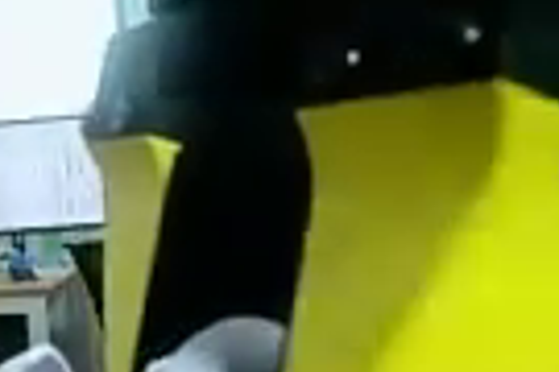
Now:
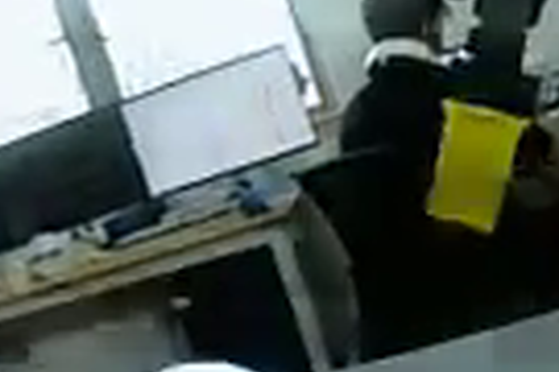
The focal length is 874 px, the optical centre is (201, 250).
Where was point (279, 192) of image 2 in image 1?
[51, 264]
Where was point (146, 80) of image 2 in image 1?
out of view
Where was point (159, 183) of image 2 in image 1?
out of view
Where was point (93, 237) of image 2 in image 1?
out of view
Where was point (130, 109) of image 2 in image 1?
out of view
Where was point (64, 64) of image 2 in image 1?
out of view
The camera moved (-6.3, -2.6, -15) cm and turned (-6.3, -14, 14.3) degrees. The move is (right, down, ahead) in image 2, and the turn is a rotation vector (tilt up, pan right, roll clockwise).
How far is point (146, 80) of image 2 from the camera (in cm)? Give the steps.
In image 1: out of view, so can't triangulate
Depth by eye: about 319.9 cm
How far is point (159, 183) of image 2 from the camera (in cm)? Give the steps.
In image 1: out of view, so can't triangulate
Depth by eye: about 276.7 cm
